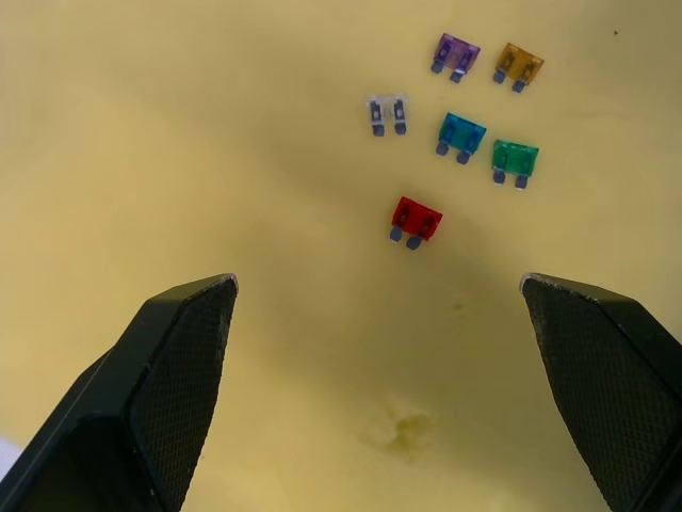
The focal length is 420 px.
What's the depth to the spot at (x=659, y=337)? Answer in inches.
around 2.6in
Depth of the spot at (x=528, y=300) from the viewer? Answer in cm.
around 10.5cm
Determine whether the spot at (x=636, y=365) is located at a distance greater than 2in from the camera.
yes
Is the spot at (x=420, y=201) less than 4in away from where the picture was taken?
no
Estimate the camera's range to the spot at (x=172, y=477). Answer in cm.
around 6.7cm
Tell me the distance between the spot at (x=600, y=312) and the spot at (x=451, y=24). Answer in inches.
around 6.8in
